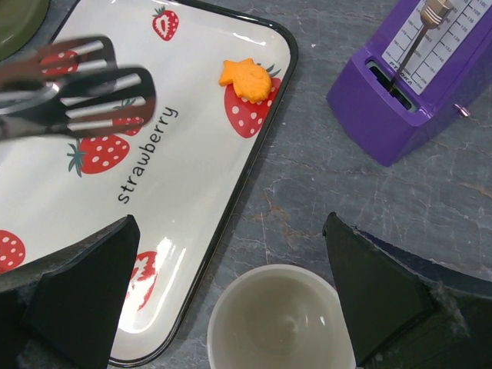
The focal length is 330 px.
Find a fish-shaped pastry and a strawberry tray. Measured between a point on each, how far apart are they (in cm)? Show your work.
Fish-shaped pastry: at (246, 74), depth ≈ 32.5 cm
Strawberry tray: at (33, 196), depth ≈ 32.8 cm
Offset in the image plane ≈ 24.3 cm
Depth offset = 32.8 - 32.5 = 0.3 cm
Straight-line distance = √(offset in the image plane² + depth offset²) = √(24.3² + 0.3²) = 24.3 cm
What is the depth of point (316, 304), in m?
0.255
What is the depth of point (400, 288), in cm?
8.3
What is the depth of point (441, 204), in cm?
29.2
